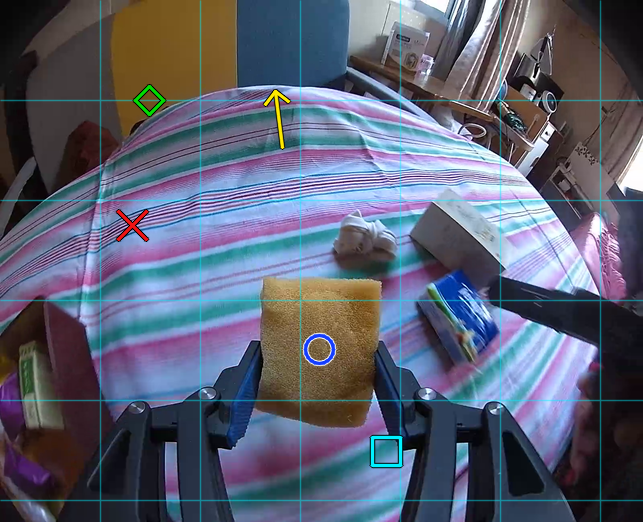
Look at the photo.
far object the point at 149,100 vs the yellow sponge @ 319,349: point at 149,100
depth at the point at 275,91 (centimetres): 25.9
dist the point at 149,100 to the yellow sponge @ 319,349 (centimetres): 80.5
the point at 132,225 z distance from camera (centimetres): 19.1
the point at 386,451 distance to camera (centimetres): 13.7
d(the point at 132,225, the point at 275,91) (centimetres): 24.7
